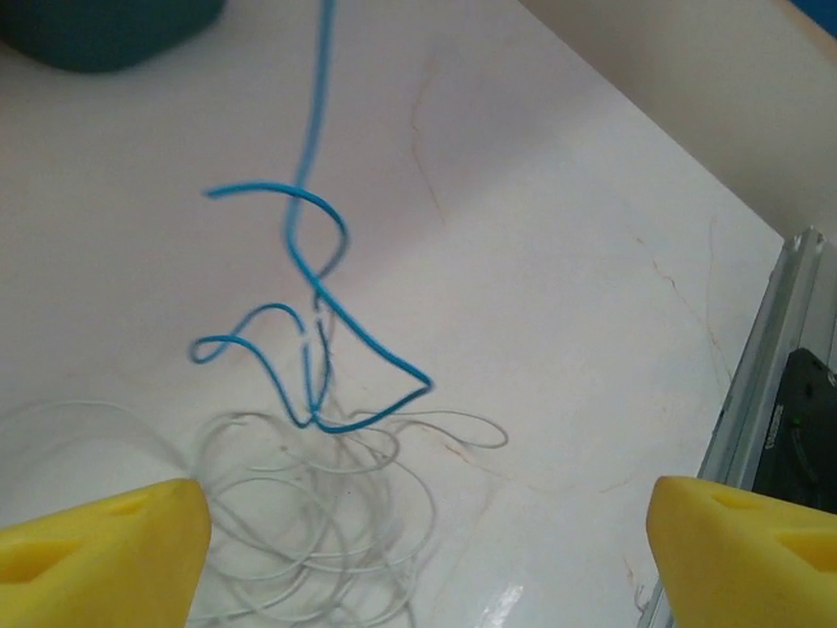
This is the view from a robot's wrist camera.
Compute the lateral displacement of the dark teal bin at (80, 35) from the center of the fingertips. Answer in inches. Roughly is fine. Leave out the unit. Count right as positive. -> -7
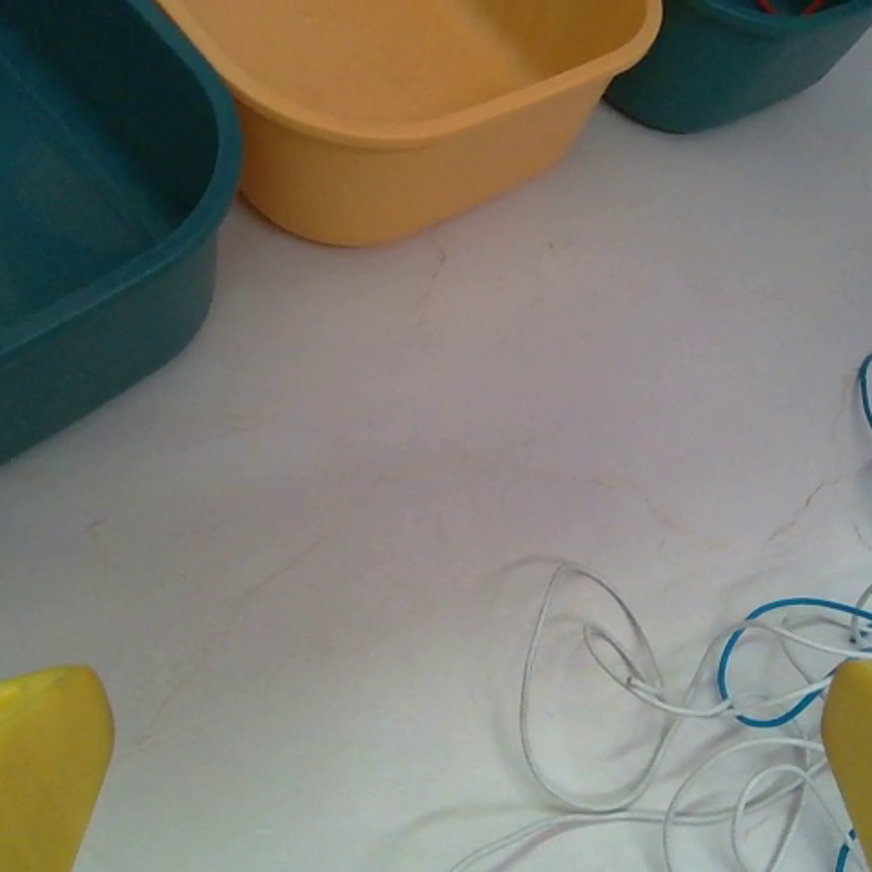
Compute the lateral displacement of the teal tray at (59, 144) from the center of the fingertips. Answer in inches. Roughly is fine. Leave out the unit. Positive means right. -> -5
